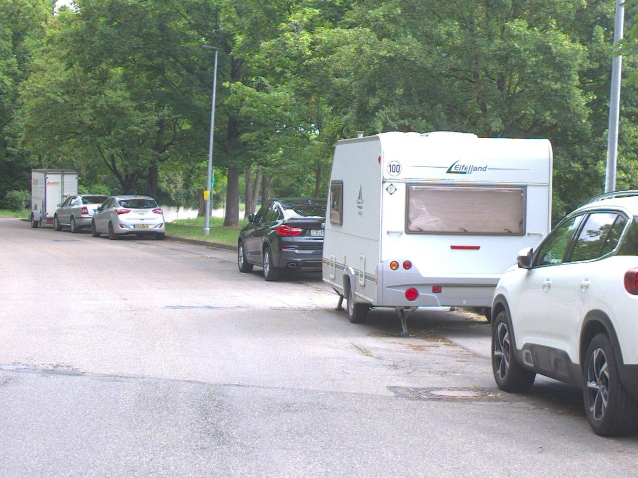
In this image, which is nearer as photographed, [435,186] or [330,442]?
[330,442]

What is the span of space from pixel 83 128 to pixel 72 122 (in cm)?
49

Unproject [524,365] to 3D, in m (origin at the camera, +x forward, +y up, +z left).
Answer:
(12.59, -1.07, -1.74)

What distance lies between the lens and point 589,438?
10303 mm

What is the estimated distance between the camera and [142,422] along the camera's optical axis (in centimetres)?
1064

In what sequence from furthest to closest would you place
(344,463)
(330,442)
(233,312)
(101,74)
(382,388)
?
(101,74) → (233,312) → (382,388) → (330,442) → (344,463)

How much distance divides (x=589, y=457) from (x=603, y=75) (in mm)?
18764

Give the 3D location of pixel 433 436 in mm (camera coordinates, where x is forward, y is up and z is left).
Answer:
(10230, -1350, -784)

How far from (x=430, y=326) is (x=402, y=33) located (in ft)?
30.5

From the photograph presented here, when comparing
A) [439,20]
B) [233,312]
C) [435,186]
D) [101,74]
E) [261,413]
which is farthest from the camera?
[101,74]

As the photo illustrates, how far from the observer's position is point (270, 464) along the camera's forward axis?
909cm

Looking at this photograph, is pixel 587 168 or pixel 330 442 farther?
pixel 587 168

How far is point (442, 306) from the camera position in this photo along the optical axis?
58.5 ft

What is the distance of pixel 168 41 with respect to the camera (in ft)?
163

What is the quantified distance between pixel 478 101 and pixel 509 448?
1995 cm

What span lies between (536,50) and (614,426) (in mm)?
16967

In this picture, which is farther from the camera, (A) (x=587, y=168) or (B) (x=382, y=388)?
(A) (x=587, y=168)

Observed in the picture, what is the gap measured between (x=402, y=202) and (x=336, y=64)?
15.2 metres

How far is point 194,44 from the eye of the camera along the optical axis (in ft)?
173

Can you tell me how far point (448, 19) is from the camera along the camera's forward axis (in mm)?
28959

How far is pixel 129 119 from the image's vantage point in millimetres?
58674

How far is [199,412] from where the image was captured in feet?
36.8

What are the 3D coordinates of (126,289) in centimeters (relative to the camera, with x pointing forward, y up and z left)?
(2601, -88, 337)
